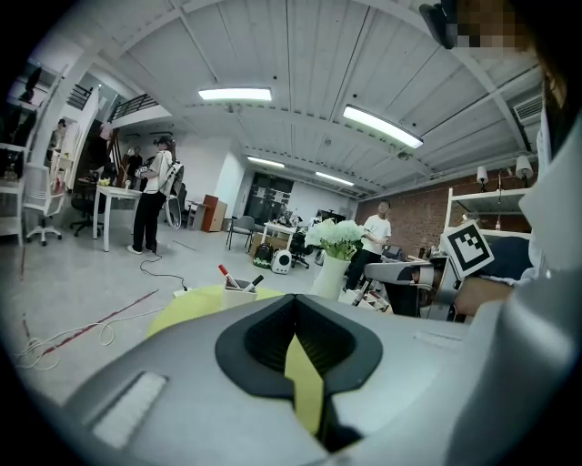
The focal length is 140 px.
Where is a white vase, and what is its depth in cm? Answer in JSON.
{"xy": [328, 282], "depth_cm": 34.7}
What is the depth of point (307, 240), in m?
0.358
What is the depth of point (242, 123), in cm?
259.9
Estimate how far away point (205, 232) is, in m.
3.262
